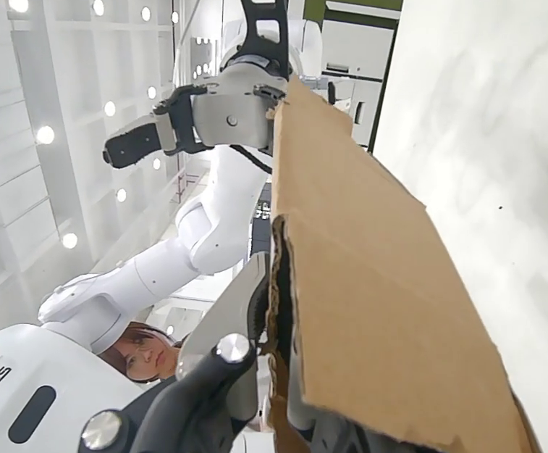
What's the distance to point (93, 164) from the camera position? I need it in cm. Maybe 551.7 centimeters.
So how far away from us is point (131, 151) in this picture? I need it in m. 0.228 meters from the camera.
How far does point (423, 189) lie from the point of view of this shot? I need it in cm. That's 43.2 centimeters.
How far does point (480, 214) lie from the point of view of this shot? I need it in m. 0.298 meters from the camera.
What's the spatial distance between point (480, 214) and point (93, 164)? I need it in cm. Approximately 610.5 centimeters.
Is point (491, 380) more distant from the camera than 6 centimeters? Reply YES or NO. YES
